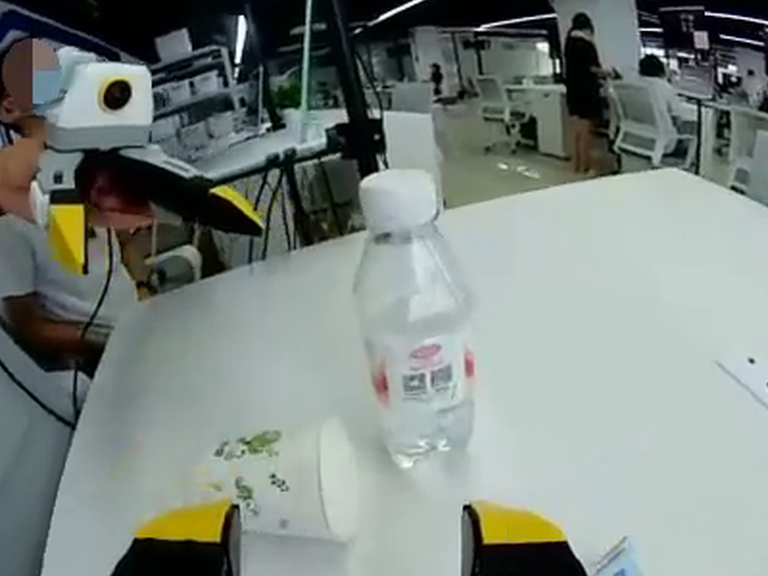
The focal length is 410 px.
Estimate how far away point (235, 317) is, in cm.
45.3
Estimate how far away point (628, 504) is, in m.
0.177
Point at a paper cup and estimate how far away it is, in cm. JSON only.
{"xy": [292, 482], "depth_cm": 18.5}
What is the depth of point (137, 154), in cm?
24.8
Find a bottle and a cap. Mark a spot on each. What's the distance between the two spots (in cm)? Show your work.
Bottle: at (411, 298), depth: about 16.7 cm
Cap: at (400, 194), depth: about 15.0 cm
Gap across the image: about 4.0 cm
Depth gap = 16.7 - 15.0 = 1.7 cm
Total distance = sqrt(gap across the image^2 + depth gap^2) = sqrt(4.0^2 + 1.7^2) = 4.3 cm
